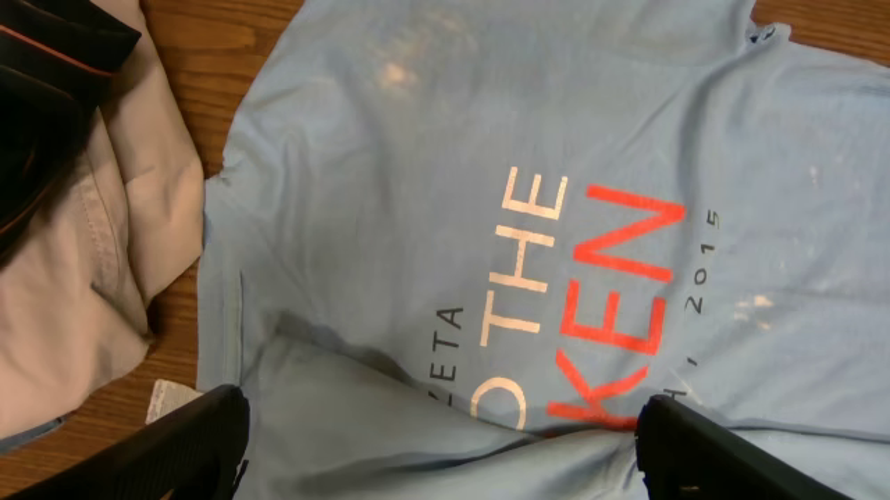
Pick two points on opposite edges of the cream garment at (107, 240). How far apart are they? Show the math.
True size ~ 16.3 cm
Endpoints: (42, 423), (165, 78)
Apparent size = sqrt((165 - 42)**2 + (423 - 78)**2) = 366 px
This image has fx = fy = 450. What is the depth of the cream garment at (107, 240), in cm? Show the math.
Distance from the camera = focal length * true size / apparent size = 450 * 16.3 / 366 = 20.0 cm
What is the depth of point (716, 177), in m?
0.25
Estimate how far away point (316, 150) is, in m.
0.24
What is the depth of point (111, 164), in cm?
19.5
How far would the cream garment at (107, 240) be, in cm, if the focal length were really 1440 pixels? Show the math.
Distance from the camera = focal length * true size / apparent size = 1440 * 16.3 / 366 = 64.1 cm
